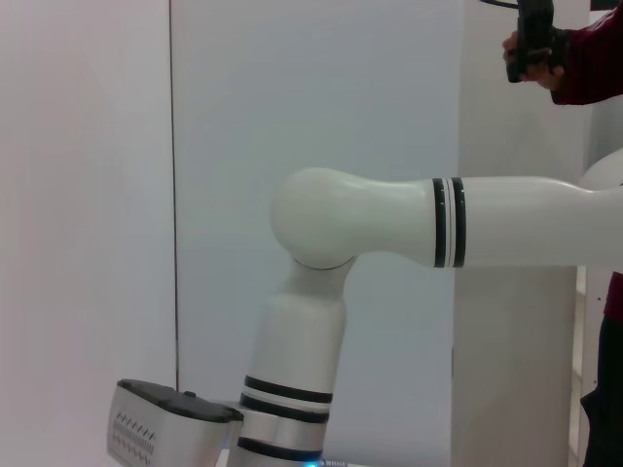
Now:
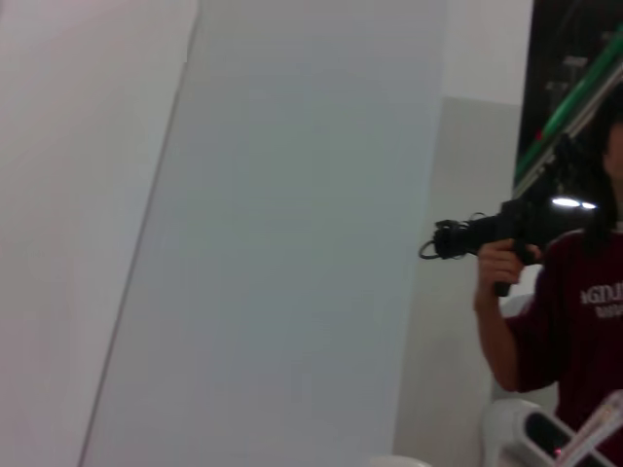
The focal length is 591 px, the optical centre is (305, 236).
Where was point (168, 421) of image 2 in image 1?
[242, 243]
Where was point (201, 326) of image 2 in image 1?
[251, 152]
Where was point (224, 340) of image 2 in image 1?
[275, 161]
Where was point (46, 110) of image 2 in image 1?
out of view
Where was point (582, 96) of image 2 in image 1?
out of view
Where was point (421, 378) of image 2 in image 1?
[505, 158]
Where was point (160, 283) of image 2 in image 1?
[202, 118]
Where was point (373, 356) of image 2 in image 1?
[424, 150]
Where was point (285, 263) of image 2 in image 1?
[320, 72]
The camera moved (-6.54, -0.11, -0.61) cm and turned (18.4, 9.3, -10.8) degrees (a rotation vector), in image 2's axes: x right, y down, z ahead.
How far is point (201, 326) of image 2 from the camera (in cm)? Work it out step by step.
Same point in image 1: (251, 152)
Lens distortion: small
Corrected for the turn = (251, 152) rotated by (-18.4, -9.3, 10.8) degrees = (150, 325)
Shift in x = 150 − 201 = -51 px
Pixels from centre = 150 − 305 = -155 px
Depth = (focal length × move right − pixels from centre × move ahead) / shift = (591 × (-6.54) − (-155) × (-0.61)) / (-51) = (-3865.14 − 94.55) / (-51) = -3959.69 / (-51) = 77.6 cm
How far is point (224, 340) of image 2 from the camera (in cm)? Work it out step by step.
Same point in image 1: (275, 161)
Lens distortion: small
Corrected for the turn = (275, 161) rotated by (-18.4, -9.3, 10.8) degrees = (173, 339)
Shift in x = 173 − 224 = -51 px
Pixels from centre = 173 − 305 = -132 px
Depth = (focal length × move right − pixels from centre × move ahead) / shift = (591 × (-6.54) − (-132) × (-0.61)) / (-51) = (-3865.14 − 80.52) / (-51) = -3945.66 / (-51) = 77.4 cm
